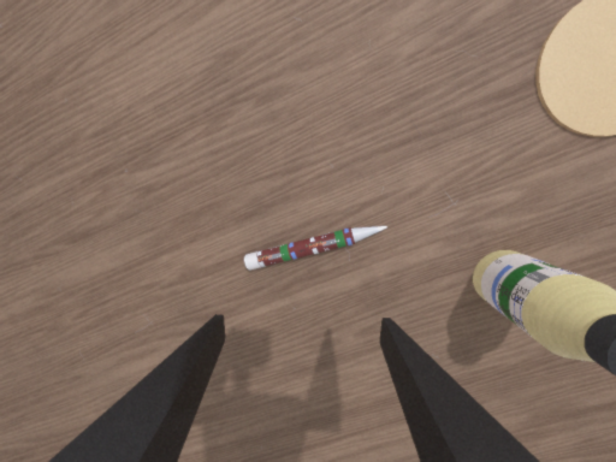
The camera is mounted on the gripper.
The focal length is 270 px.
- the bottle at x=551, y=306 depth estimate: 159 millimetres
- the marker at x=308, y=247 depth estimate: 244 millimetres
- the coaster at x=581, y=70 depth estimate: 207 millimetres
